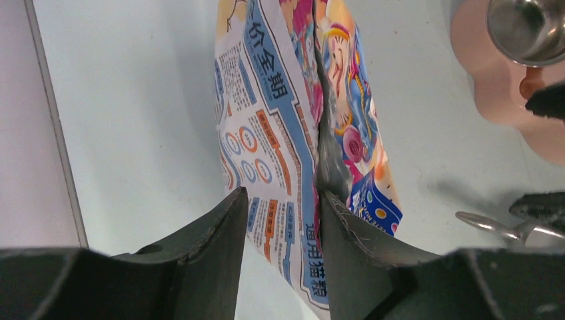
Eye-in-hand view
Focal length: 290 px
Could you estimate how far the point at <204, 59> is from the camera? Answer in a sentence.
The picture puts the point at <204, 59> at a depth of 42.6 cm.

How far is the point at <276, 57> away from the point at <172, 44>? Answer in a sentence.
The distance of the point at <276, 57> from the point at <172, 44> is about 32.1 cm.

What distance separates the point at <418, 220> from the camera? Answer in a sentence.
The point at <418, 220> appears at a camera distance of 42.8 cm.

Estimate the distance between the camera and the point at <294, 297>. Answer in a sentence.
From where the picture was taken, the point at <294, 297> is about 43.3 cm away.

